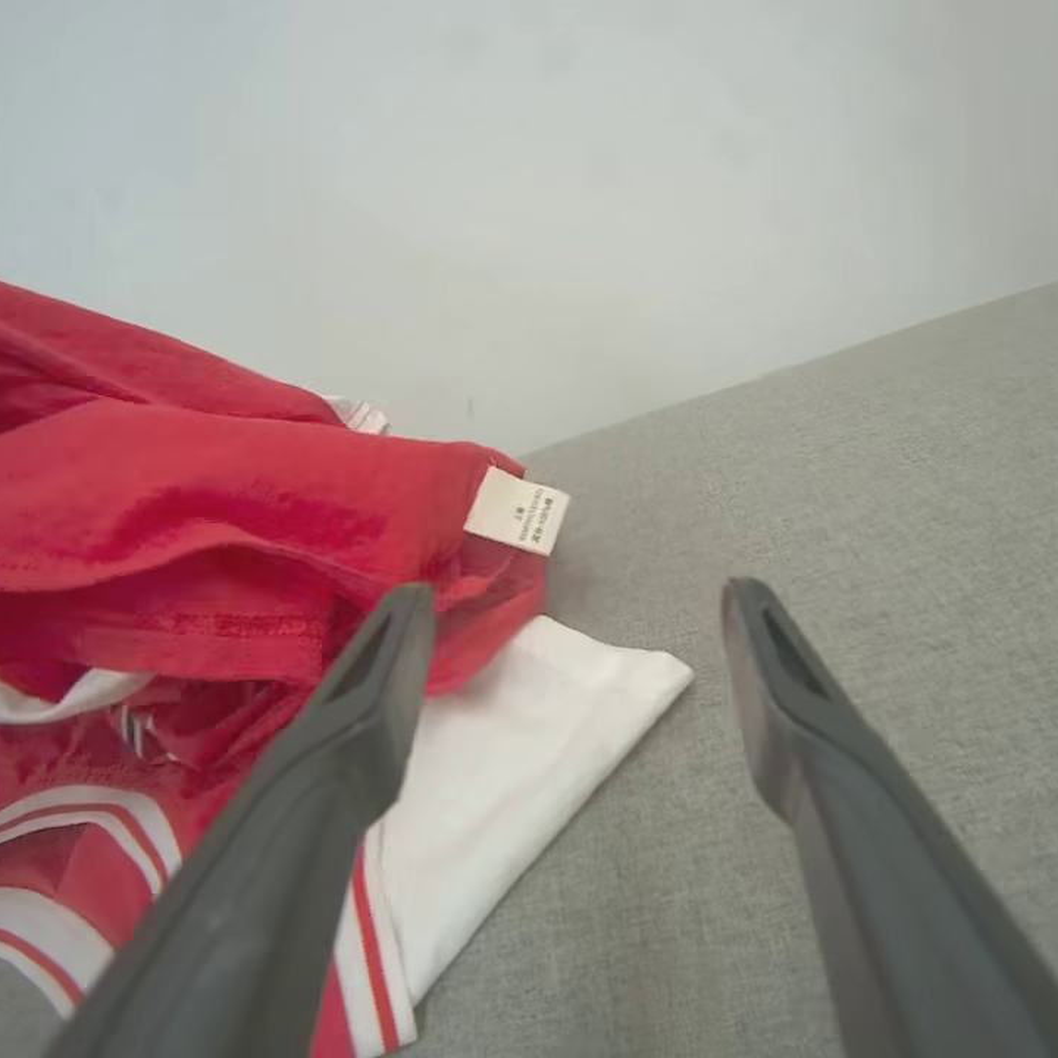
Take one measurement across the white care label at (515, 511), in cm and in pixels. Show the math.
True size ≈ 3.2 cm
Endpoints: (475, 496), (559, 528)
Apparent size = √((559 − 475)² + (528 − 496)²) = 90 px
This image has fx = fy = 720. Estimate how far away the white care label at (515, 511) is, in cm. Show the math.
Depth = focal length × true size ÷ apparent size = 720 × 3.2 ÷ 90 = 25.6 cm
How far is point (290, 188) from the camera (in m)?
0.561
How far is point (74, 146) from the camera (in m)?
0.539
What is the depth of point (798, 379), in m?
0.442
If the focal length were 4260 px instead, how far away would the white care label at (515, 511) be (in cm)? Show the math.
Depth = focal length × true size ÷ apparent size = 4260 × 3.2 ÷ 90 = 151.5 cm
